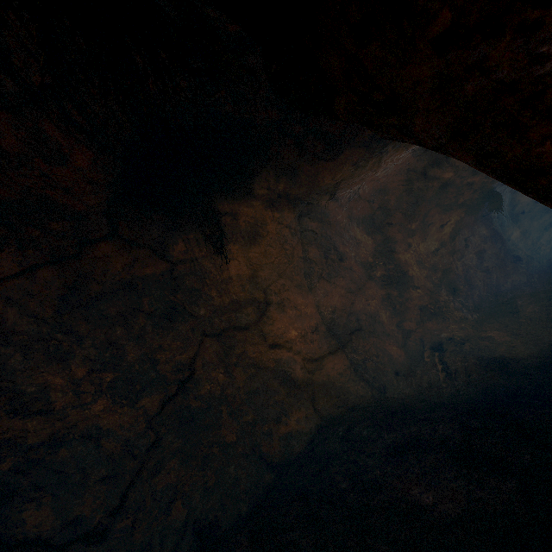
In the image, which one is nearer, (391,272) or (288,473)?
(288,473)

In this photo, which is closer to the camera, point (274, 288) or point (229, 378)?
point (229, 378)

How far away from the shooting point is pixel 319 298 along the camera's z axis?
23.8 ft

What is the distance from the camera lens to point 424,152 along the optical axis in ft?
23.9

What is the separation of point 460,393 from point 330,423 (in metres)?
2.35

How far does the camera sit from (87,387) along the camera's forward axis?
419 centimetres

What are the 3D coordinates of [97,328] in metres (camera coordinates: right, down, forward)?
(-2.74, 0.80, 4.23)

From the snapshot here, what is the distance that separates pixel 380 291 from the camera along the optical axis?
26.5 feet

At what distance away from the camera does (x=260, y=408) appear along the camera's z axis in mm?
5133

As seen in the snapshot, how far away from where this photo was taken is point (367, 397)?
220 inches

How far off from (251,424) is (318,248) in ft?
14.4

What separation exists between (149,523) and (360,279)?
6595 millimetres

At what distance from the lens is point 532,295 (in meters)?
9.22

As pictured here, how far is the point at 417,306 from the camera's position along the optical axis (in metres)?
8.40

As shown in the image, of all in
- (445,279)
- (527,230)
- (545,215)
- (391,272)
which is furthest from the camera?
(545,215)

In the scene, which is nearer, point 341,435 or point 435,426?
point 435,426

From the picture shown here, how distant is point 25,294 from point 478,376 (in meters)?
7.30

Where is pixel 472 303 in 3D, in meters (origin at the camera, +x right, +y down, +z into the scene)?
(7.51, 1.04, 10.56)

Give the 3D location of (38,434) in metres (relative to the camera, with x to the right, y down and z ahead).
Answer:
(-3.31, 2.20, 3.84)

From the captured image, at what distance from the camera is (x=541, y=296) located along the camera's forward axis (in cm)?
886

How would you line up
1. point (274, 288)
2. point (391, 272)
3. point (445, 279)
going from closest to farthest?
point (274, 288), point (391, 272), point (445, 279)

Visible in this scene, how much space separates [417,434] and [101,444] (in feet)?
15.3

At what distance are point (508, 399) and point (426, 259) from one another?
6359 mm
